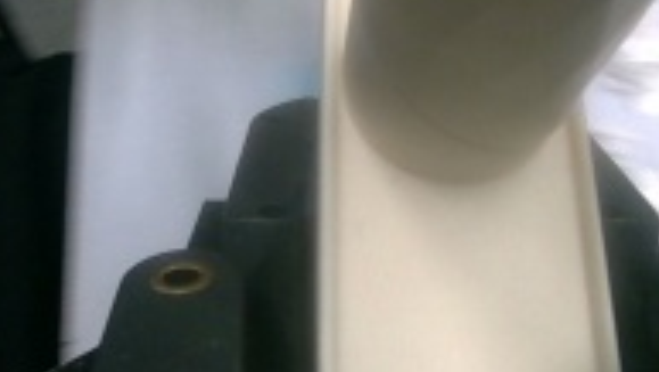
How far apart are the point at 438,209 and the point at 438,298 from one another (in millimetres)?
10

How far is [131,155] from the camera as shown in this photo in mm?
246

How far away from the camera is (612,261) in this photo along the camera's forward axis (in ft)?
0.265

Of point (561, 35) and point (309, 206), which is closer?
point (561, 35)

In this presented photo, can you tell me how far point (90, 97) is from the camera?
26.1cm

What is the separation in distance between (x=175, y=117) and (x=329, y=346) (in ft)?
0.643

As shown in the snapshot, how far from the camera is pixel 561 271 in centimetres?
7.7

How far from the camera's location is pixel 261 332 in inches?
3.06

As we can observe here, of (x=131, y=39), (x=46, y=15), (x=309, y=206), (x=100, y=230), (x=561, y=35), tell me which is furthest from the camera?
(x=46, y=15)

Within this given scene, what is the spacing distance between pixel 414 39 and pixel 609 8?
0.018 metres

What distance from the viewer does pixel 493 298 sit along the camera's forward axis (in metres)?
0.076

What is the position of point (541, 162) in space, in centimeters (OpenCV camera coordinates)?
(2.4, -0.3, 8.4)

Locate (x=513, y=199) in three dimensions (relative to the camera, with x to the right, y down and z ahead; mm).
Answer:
(20, 1, 81)

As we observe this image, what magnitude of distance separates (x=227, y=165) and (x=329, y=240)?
6.76 inches

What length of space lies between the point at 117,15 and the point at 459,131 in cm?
23.7

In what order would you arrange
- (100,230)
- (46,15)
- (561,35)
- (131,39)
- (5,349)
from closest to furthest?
1. (561,35)
2. (100,230)
3. (5,349)
4. (131,39)
5. (46,15)

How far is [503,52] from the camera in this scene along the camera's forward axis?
6.8 centimetres

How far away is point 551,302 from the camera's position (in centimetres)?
7.6

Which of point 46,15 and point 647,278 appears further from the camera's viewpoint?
point 46,15

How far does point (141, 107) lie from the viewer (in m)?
0.260

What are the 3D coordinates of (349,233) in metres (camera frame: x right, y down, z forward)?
(0.002, 0.005, 0.079)

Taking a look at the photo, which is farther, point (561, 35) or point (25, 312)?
point (25, 312)
